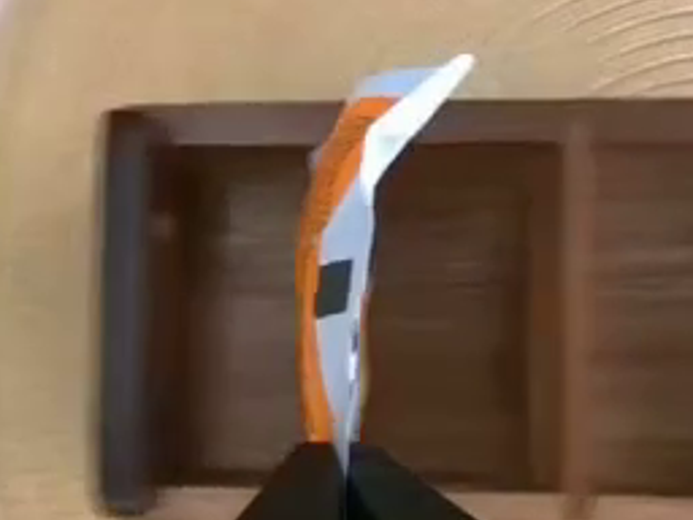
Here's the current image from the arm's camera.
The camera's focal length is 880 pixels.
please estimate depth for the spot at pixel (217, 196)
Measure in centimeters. 20 cm from the camera.
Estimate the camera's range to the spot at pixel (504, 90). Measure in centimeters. The depth is 22 cm.
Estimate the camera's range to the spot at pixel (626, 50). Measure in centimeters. Its depth is about 22 cm.
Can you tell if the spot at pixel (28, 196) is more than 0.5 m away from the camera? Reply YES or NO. NO
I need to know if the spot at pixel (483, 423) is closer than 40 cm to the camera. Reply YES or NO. YES
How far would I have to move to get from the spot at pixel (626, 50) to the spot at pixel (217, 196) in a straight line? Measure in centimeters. Best guess: 10 cm.
